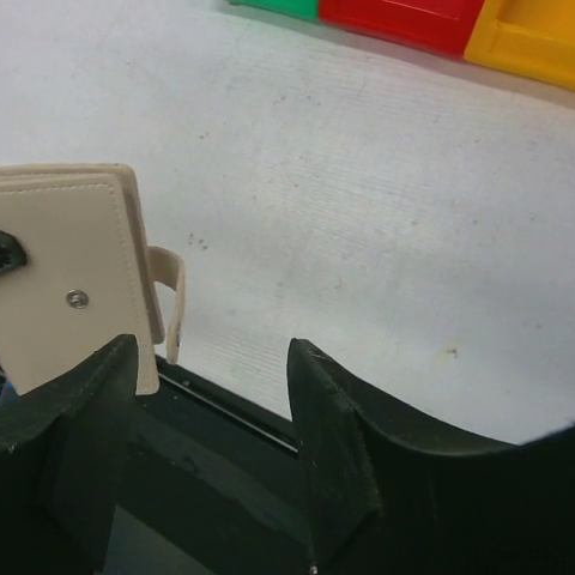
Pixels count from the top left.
Q1. Would lifting the wallet straight up in the picture leave it on the left side of the image?
[a] yes [b] no
A1. a

Q2. Is the part of the yellow bin at column 549, row 41 lost if only the right half of the frame is kept?
[a] no [b] yes
A2. a

Q3. Would cropping away the left half of the photo leave the wallet in it?
[a] yes [b] no
A3. b

